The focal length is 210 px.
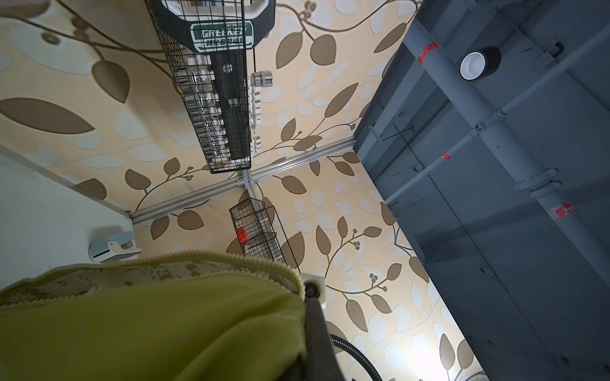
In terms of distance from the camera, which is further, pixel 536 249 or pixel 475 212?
pixel 475 212

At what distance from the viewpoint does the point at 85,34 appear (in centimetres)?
32.4

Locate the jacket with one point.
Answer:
(148, 323)

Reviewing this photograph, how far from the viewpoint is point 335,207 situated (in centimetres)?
90.9

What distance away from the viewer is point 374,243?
0.871 m

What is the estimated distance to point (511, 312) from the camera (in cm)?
257.2

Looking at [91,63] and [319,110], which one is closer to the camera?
[91,63]

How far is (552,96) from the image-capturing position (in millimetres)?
1698

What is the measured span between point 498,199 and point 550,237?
0.508m

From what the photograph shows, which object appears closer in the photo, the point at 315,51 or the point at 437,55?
the point at 315,51

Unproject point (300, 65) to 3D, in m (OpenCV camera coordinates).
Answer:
(-0.011, -0.303, 0.550)

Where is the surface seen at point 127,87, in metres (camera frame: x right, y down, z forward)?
(-0.345, -0.187, 0.412)

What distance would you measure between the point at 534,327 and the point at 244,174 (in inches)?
141.44

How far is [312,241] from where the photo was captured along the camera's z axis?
32.92 inches

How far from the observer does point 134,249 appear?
1.955 feet

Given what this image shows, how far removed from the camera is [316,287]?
0.248m

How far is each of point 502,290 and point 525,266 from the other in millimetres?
447

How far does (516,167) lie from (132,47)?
6.611ft
